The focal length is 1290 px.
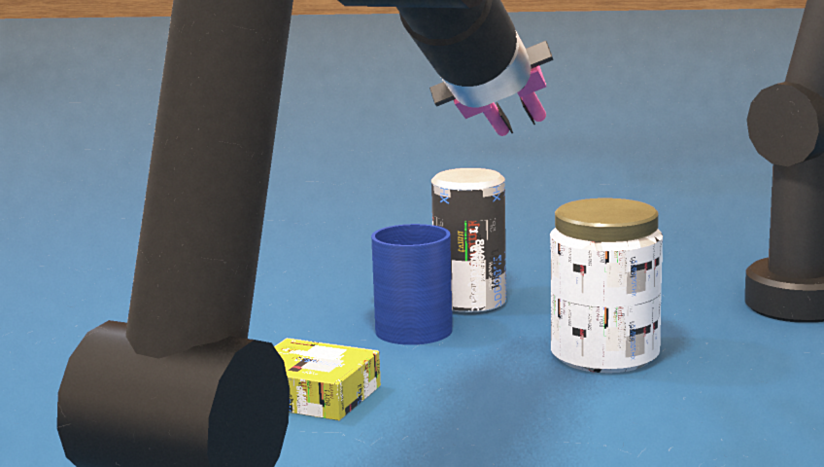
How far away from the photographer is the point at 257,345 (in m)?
0.557

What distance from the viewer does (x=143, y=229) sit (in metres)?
0.565

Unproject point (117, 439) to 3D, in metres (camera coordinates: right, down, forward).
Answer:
(-0.124, 0.086, 0.544)

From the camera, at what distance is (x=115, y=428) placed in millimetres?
544

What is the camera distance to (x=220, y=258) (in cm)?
55.5

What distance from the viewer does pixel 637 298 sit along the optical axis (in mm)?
1008

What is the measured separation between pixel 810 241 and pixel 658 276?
0.180 m

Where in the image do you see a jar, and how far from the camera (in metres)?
[605, 284], 1.001 metres

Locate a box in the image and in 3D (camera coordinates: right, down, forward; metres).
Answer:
[328,377], at (-0.062, 0.106, 0.959)

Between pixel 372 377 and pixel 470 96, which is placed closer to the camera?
pixel 470 96

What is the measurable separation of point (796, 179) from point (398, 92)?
1248mm

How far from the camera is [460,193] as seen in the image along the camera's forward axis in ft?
3.718

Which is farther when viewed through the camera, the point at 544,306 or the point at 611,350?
the point at 544,306

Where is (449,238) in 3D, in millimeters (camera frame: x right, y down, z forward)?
(32, 5, 1101)

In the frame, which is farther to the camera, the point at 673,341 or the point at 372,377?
the point at 673,341

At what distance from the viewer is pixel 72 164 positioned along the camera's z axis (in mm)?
1812

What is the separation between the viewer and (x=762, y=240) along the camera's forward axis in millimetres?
1359

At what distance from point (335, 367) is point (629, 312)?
23.2 cm

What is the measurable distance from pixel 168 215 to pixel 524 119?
1.505 meters
